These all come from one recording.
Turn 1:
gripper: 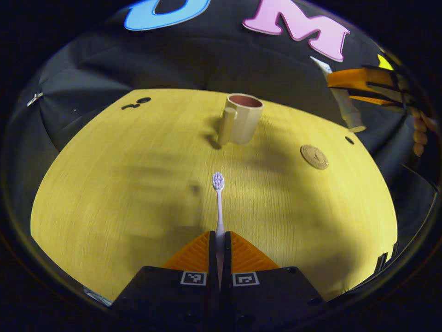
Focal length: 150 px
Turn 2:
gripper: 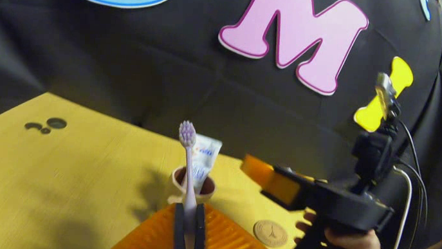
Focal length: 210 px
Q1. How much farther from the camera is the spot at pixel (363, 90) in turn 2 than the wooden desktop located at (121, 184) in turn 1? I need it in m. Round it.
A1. 0.30

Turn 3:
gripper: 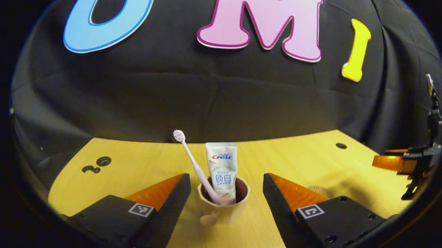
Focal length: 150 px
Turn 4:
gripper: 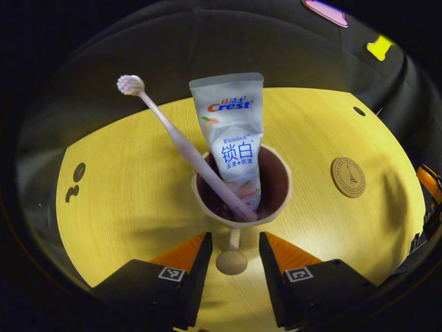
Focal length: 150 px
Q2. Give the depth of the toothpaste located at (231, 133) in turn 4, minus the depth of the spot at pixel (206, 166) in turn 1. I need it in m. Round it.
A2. -0.15

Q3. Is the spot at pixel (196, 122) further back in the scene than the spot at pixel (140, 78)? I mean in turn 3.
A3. yes

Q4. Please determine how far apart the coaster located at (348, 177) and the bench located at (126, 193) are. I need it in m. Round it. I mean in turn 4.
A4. 0.37

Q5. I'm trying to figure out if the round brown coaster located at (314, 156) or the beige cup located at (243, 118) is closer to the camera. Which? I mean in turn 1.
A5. beige cup

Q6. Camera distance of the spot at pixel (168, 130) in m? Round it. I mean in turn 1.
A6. 0.31

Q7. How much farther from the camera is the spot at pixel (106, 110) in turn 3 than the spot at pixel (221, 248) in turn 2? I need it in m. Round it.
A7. 0.22

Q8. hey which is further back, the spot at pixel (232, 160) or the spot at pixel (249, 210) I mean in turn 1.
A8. spot at pixel (232, 160)

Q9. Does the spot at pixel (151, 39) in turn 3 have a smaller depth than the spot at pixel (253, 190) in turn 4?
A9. no

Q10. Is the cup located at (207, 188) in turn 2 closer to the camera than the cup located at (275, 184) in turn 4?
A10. no

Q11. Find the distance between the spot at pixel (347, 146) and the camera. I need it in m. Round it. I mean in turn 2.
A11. 0.63

